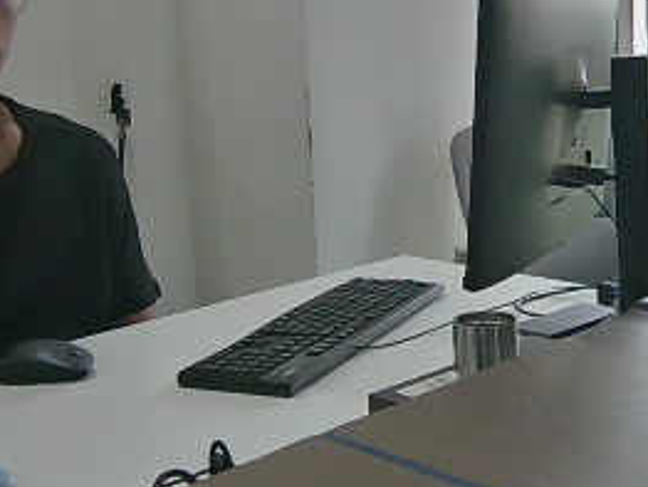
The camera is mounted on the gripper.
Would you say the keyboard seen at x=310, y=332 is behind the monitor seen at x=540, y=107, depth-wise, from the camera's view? yep
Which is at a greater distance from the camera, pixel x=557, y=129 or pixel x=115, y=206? pixel x=115, y=206
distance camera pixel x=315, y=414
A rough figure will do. 1.2 metres
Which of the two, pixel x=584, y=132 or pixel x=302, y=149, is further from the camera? pixel x=302, y=149
